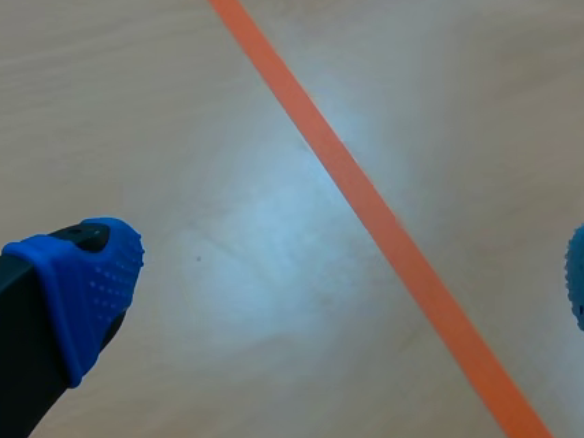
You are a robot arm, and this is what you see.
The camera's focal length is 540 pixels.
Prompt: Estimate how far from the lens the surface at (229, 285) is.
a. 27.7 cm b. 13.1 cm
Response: a

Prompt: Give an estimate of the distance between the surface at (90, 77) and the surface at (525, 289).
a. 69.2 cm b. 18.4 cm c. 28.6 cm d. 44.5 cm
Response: c

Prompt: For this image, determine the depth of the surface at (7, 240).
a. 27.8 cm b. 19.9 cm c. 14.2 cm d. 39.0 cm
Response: a

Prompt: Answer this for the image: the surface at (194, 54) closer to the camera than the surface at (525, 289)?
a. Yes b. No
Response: b

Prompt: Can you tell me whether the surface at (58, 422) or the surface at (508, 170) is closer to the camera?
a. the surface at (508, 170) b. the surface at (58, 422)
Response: b

